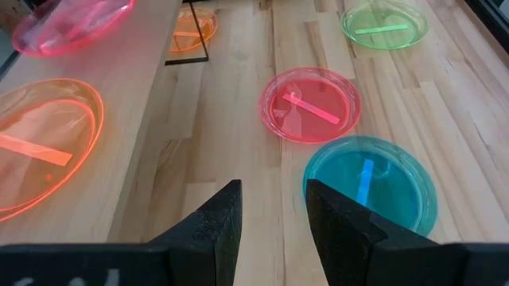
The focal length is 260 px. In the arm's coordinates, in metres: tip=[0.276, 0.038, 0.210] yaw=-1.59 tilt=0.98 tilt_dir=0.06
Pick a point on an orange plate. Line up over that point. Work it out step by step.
Orange plate: pixel (52, 111)
Spot straight below the gripper: (285, 273)
Error right in the image: about -0.227 m
Error up in the image: about 0.131 m
Image right, in the arm's axes = (cos(yaw), sin(yaw)) = (cos(-1.59), sin(-1.59)) = (-0.019, -1.000)
Image up, in the arm's axes = (-sin(yaw), cos(yaw)) = (1.000, -0.019)
Move = error right * image right + error up * image up = -0.227 * (-0.019, -1.000) + 0.131 * (1.000, -0.019) = (0.135, 0.225) m
Target = tip + move = (0.276, 0.038) + (0.135, 0.225) = (0.411, 0.263) m
Distance to move = sqrt(0.135^2 + 0.225^2) = 0.262 m
Lined up before the move (within 0.02 m)? 0.262 >= 0.02, so no
